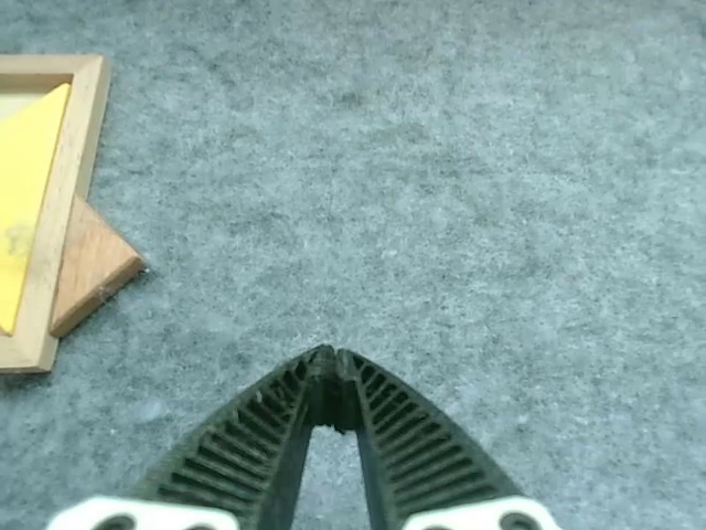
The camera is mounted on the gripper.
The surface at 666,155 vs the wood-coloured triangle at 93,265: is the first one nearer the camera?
no
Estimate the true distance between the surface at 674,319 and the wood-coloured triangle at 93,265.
~19.4 cm
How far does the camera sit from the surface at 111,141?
~18.9 cm
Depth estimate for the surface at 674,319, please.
~17.2 cm
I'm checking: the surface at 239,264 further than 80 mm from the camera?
yes
